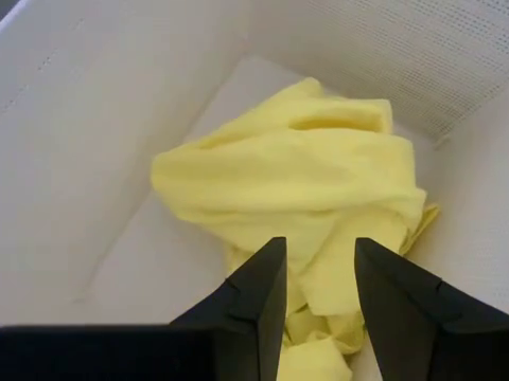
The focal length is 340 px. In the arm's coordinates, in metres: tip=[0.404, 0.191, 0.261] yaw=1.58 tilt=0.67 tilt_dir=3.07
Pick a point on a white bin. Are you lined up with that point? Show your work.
White bin: at (99, 79)
Spot straight below the gripper: (291, 287)
Gap right in the picture ≈ -0.131 m
Gap up in the picture ≈ 0.125 m
Picture right, in the arm's axes = (cos(yaw), sin(yaw)) = (cos(1.58), sin(1.58)) = (-0.009, 1.000)
Picture up, in the arm's axes = (-sin(yaw), cos(yaw)) = (-1.000, -0.009)
Move = gap right · picture right + gap up · picture up = -0.131 · (-0.009, 1.000) + 0.125 · (-1.000, -0.009) = (-0.124, -0.132) m
Target = tip + move = (0.404, 0.191) + (-0.124, -0.132) = (0.280, 0.059) m
Length of the move = √((-0.124)² + (-0.132)²) = 0.181 m
Lined up (within 0.02 m)? 0.181 ≥ 0.02, so no
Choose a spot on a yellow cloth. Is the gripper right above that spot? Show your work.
Yellow cloth: at (299, 175)
Spot straight below the gripper: (291, 287)
Gap right in the picture ≈ 0.003 m
Gap up in the picture ≈ 0.077 m
Picture right, in the arm's axes = (cos(yaw), sin(yaw)) = (cos(1.58), sin(1.58)) = (-0.009, 1.000)
Picture up, in the arm's axes = (-sin(yaw), cos(yaw)) = (-1.000, -0.009)
Move = gap right · picture right + gap up · picture up = 0.003 · (-0.009, 1.000) + 0.077 · (-1.000, -0.009) = (-0.077, 0.002) m
Target = tip + move = (0.404, 0.191) + (-0.077, 0.002) = (0.327, 0.193) m
Length of the move = √((-0.077)² + 0.002²) = 0.077 m
Lined up (within 0.02 m)? 0.077 ≥ 0.02, so no
